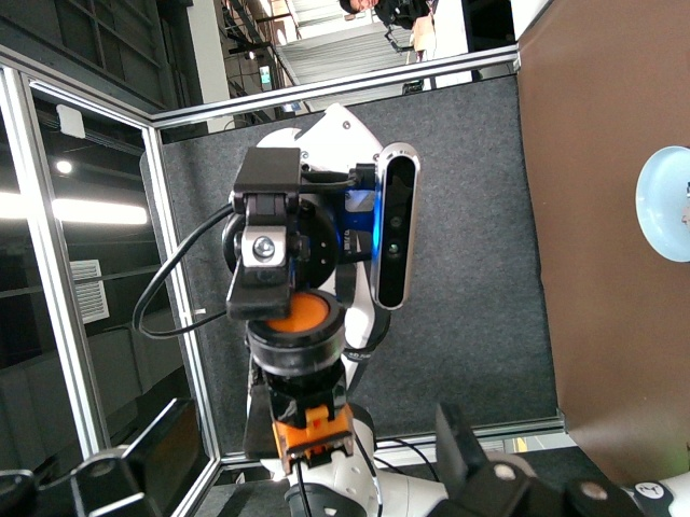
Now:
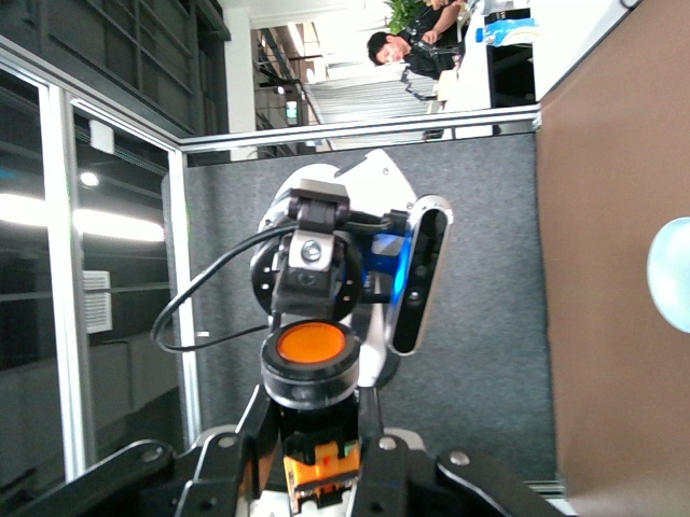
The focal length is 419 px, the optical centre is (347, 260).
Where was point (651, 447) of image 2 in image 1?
[645, 375]
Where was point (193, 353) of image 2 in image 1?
[192, 332]
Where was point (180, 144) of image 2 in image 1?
[152, 121]
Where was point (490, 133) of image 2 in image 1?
[469, 79]
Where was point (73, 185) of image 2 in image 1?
[46, 173]
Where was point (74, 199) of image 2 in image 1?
[49, 188]
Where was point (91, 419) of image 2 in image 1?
[99, 405]
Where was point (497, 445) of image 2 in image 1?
[499, 389]
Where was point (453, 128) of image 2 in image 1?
[432, 78]
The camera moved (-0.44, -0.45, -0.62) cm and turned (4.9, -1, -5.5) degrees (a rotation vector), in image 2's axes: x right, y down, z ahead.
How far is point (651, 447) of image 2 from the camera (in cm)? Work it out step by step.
Same point in image 1: (645, 375)
Lens distortion: small
With the camera's turn undone = (645, 375) rotated by (-4.9, 1, 5.5) degrees = (651, 446)
Parallax in y = 446 - 447 = -1 px, too small to triangulate
Depth ≈ 81.3 cm
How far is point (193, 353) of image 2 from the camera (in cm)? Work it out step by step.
Same point in image 1: (192, 332)
Lens distortion: small
With the camera's turn undone = (192, 332) rotated by (-4.9, 1, 5.5) degrees = (190, 354)
Parallax in x = 190 - 193 = -3 px, too small to triangulate
Depth ≈ 145.8 cm
